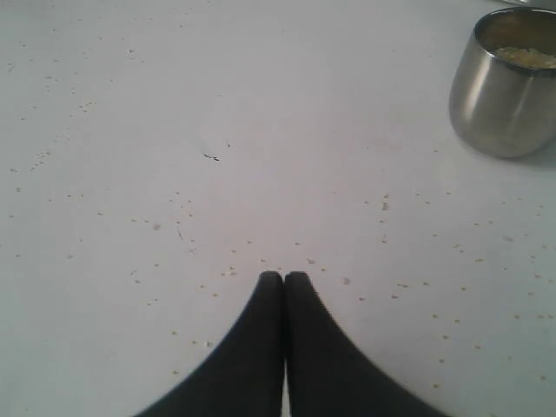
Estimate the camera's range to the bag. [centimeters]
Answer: No bag visible
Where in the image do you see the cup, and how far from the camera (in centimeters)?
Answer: 504,87, 24.4 cm
